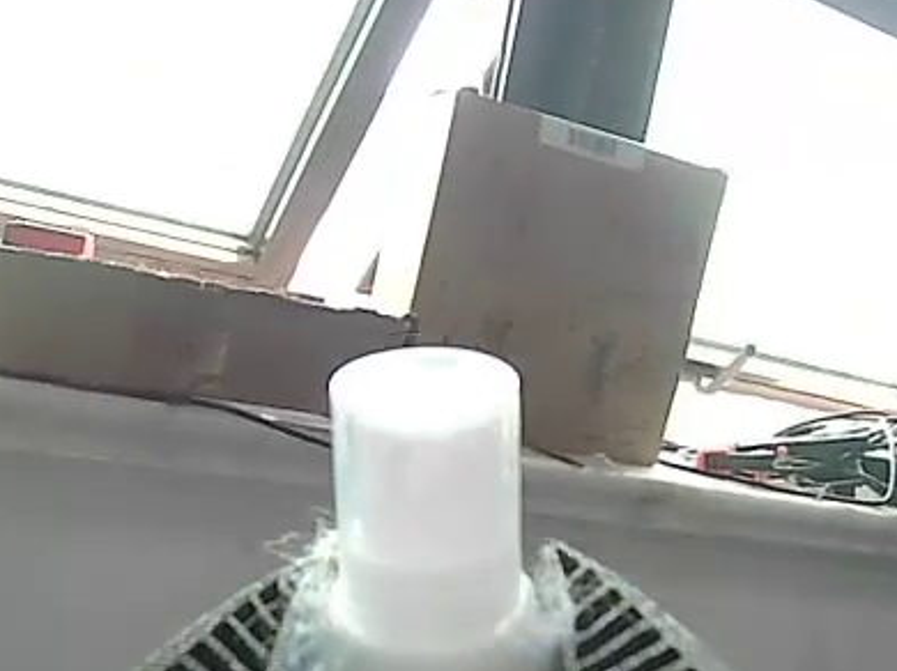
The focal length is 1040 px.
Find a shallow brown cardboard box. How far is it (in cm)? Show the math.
Location: (54, 318)
Endpoints: (176, 394), (195, 281)
Size in the image = √((195 − 176)² + (394 − 281)²) = 115 px
Real size ≈ 5.1 cm
Depth = focal length × real size ÷ size in the image = 1040 × 5.1 ÷ 115 = 46.1 cm
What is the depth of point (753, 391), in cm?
121.1
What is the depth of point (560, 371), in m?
0.59
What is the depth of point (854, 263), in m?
1.13
